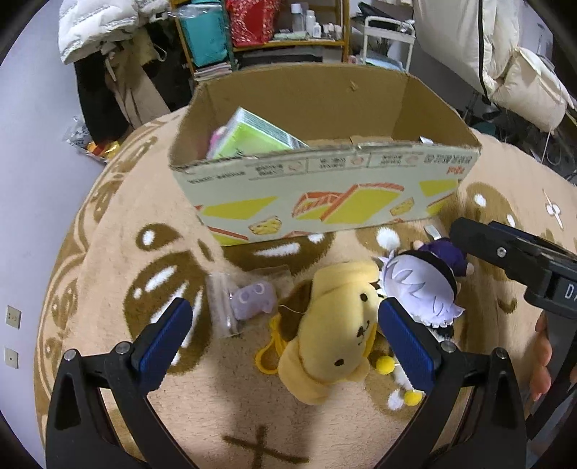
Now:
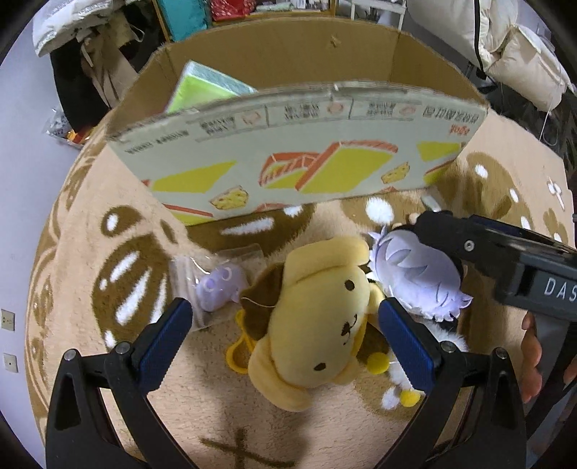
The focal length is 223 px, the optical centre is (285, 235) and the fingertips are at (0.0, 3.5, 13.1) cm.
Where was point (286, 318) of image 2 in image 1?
[313, 322]
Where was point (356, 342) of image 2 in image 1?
[367, 345]
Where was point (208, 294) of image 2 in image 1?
[242, 305]
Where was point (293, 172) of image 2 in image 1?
[320, 207]
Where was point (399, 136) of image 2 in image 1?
[405, 178]
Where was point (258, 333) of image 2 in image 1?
[289, 335]
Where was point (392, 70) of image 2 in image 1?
[402, 109]
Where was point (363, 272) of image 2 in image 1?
[374, 288]
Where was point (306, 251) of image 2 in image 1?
[330, 270]
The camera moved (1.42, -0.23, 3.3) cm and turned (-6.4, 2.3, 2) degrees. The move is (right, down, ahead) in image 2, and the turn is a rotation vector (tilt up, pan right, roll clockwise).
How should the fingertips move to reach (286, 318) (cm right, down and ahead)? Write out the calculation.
In image 1: (313, 322)
Lens distortion: too large to triangulate
Depth by eye ~ 10.7 cm
Right of the camera = (x - centre x) * depth / focal length = (286 - 285) * 10.7 / 223 = 0.0 cm
Down from the camera = (y - centre y) * depth / focal length = (318 - 235) * 10.7 / 223 = 4.0 cm
From the fingertips = (right, down, depth) - fingertips = (0.0, 4.0, 10.7) - (0.0, 3.5, 13.1) = (0.0, 0.5, -2.4) cm
Would the fingertips close on that exact spot? yes
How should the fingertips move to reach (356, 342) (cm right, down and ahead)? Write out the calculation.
In image 1: (367, 345)
Lens distortion: too large to triangulate
Depth by eye ~ 11.6 cm
Right of the camera ~ 4.2 cm
Down from the camera ~ 6.3 cm
From the fingertips = (right, down, depth) - fingertips = (4.2, 6.3, 11.6) - (0.0, 3.5, 13.1) = (4.2, 2.8, -1.5) cm
Would the fingertips close on that exact spot? no
